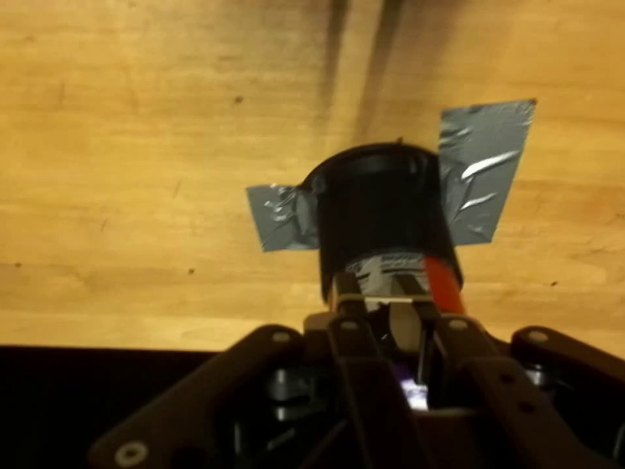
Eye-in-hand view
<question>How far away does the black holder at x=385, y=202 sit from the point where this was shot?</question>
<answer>about 0.27 meters</answer>
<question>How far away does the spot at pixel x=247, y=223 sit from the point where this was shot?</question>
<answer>about 0.33 meters</answer>
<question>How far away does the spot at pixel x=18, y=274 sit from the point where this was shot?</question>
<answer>about 0.38 meters</answer>
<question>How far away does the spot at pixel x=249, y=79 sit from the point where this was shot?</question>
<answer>about 0.24 meters</answer>
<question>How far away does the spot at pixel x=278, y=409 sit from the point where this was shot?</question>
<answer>about 0.12 meters</answer>
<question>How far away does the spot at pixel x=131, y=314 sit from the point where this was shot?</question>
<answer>about 0.42 meters</answer>
